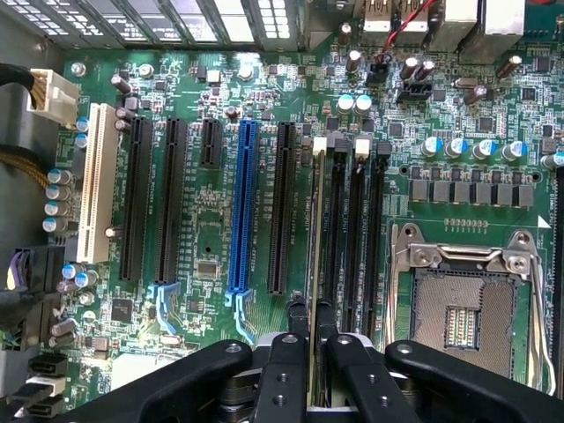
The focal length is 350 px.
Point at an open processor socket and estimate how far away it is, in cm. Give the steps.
Pixel: (458, 308)
Edges: (387, 302), (545, 312)
Size in the image = sqrt((545 - 387)^2 + (312 - 302)^2) = 158 px
Actual size ≈ 7.5 cm
Depth = focal length * actual size / size in the image = 350 * 7.5 / 158 = 16.6 cm
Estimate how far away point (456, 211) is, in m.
0.179
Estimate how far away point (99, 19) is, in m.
0.174
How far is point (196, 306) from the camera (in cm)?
19.0
